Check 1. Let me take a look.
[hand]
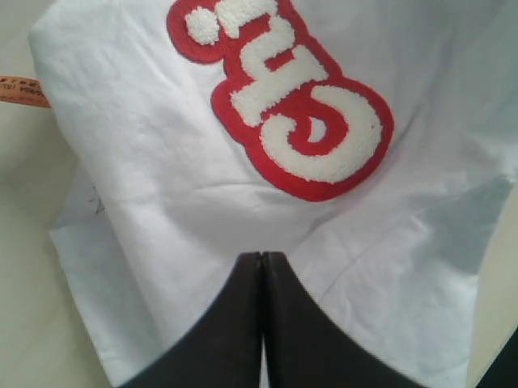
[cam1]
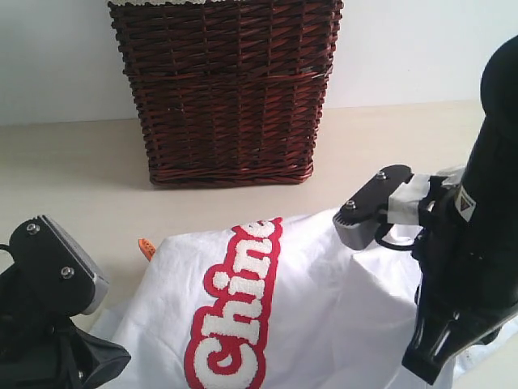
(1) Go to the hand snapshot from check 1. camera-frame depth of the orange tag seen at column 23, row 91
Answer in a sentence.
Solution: The depth of the orange tag seen at column 23, row 91 is 26 centimeters.
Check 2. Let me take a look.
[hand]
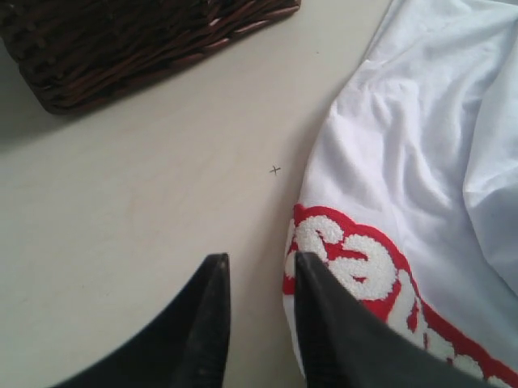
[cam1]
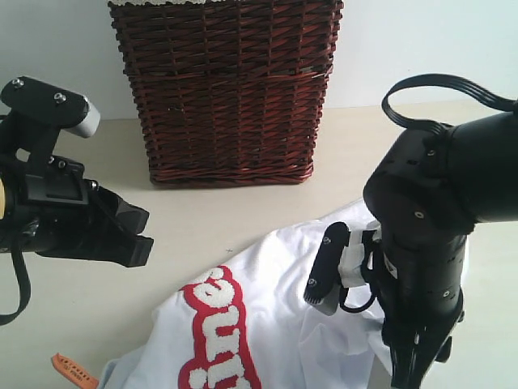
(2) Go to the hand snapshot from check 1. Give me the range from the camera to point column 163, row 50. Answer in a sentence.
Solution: The camera depth at point column 163, row 50 is 20 centimeters.
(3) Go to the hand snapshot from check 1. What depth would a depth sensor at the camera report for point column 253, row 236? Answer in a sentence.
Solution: The range from the camera to point column 253, row 236 is 19 centimeters.
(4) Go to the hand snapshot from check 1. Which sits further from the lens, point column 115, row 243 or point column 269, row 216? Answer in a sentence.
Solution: Checking point column 269, row 216 against point column 115, row 243, the farther from the camera turns out to be point column 115, row 243.
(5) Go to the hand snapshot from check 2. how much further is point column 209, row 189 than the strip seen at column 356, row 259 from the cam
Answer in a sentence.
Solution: The front-to-back separation from the strip seen at column 356, row 259 back to point column 209, row 189 is 8 centimeters.
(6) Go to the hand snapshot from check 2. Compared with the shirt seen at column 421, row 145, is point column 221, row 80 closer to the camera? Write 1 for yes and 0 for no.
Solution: 0
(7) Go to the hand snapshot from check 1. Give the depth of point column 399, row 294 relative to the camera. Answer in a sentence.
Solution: As far as I can tell, point column 399, row 294 is 19 centimeters from the camera.
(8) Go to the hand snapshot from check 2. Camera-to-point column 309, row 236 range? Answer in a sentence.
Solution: Along the camera's viewing axis, point column 309, row 236 is 24 centimeters out.
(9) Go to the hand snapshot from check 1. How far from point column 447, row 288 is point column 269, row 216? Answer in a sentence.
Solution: In the real scene, point column 269, row 216 and point column 447, row 288 are separated by 9 centimeters, point to point.
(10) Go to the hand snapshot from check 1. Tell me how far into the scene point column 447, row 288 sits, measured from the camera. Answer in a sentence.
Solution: The camera depth at point column 447, row 288 is 19 centimeters.
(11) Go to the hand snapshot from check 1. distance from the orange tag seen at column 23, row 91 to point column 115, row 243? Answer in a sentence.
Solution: A string stretched from the orange tag seen at column 23, row 91 to point column 115, row 243 would measure 12 centimeters.
